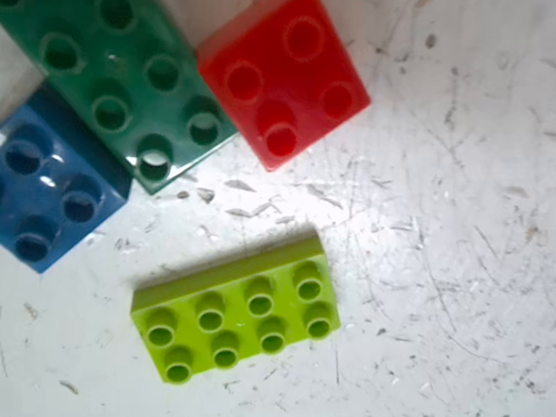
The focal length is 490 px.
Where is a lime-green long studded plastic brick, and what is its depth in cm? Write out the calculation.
Position in the image: (235, 317)
Opposite edges: (144, 342), (331, 283)
Size in pixels = sqrt((331 - 144)^2 + (342 - 283)^2) = 196 px
Actual size: about 6.0 cm
Distance = focal length * actual size / size in pixels = 490 * 6.0 / 196 = 15.0 cm
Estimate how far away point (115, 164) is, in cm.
12.6
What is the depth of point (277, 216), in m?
0.15
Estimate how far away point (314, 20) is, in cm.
10.8
